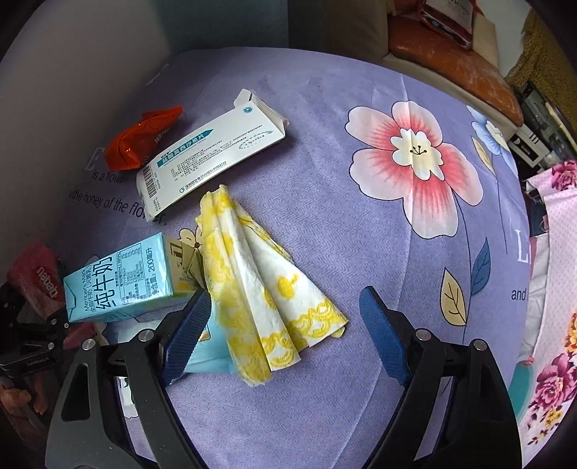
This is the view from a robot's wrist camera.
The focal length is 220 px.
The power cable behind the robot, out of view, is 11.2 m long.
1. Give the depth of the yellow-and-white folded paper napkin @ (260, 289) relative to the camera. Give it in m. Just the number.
0.129
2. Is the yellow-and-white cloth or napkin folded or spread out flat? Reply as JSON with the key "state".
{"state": "folded"}
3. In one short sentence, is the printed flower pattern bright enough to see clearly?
Yes, the scene is lit well enough to see the flower pattern clearly.
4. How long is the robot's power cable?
11.2 m
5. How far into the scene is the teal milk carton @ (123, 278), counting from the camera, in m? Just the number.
0.108
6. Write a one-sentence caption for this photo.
A robot gripper reaches over a purple flower-print surface holding cartons and a yellow-and-white cloth or napkin.
